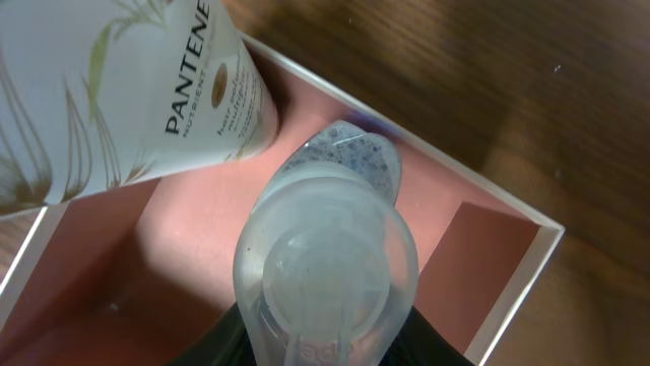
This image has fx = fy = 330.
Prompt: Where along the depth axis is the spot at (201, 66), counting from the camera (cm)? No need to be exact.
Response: 8 cm

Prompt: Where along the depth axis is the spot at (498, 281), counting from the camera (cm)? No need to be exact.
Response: 15 cm

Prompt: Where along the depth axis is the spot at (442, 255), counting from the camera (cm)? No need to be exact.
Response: 22 cm

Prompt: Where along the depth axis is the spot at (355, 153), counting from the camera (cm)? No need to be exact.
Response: 12 cm

